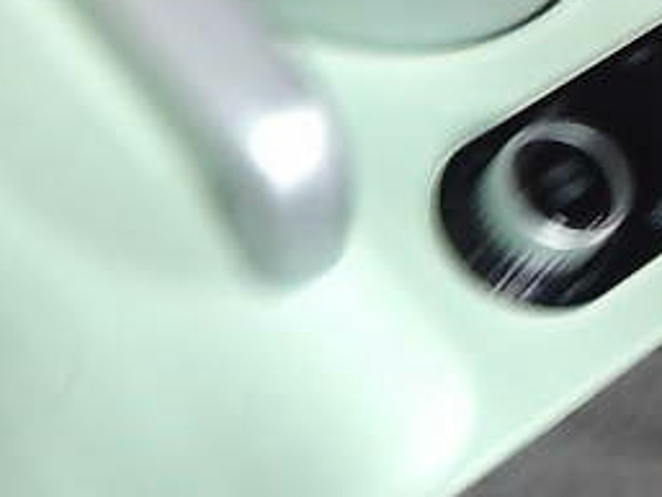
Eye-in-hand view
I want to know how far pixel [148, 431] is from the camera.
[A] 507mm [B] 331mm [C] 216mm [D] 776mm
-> [C] 216mm
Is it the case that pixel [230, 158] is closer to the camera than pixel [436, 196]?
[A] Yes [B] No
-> [A] Yes
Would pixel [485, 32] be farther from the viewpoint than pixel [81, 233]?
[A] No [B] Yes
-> [B] Yes
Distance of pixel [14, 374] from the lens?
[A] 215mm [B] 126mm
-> [A] 215mm
